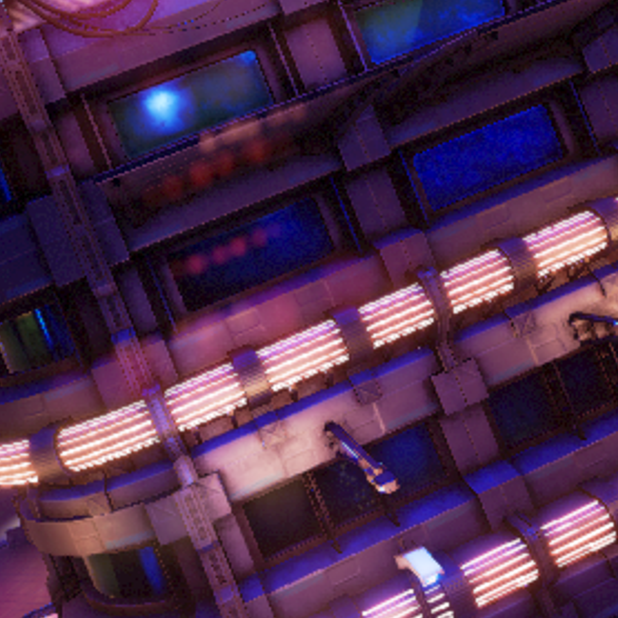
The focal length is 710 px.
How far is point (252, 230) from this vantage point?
1321 cm

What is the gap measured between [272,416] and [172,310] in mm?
2575

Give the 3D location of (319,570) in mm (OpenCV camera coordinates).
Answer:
(67, 4452, 13291)

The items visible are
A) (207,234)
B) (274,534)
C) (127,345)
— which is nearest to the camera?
(127,345)

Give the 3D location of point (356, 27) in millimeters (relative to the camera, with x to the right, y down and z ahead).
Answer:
(873, -5385, 13122)

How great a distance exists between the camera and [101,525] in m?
12.7

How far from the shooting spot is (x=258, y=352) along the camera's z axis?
12057mm

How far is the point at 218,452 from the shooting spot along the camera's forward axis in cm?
1270

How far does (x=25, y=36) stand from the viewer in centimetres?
1119

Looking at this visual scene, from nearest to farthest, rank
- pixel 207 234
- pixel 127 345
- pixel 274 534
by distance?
pixel 127 345
pixel 207 234
pixel 274 534

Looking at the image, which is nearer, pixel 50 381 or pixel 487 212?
pixel 50 381

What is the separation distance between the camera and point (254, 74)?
42.5 feet

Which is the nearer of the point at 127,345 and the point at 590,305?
the point at 127,345

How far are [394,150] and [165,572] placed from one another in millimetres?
8522

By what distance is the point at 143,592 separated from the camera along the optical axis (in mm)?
13715

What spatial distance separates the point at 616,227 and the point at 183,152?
27.1ft

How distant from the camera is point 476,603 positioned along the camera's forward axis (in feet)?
42.5

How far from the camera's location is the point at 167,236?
39.9 ft

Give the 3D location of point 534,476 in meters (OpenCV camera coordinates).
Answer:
(3.97, 2.90, 14.04)

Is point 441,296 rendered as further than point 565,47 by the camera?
No

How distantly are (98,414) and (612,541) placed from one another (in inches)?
359

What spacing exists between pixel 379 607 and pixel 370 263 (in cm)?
576

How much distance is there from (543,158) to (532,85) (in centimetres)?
158
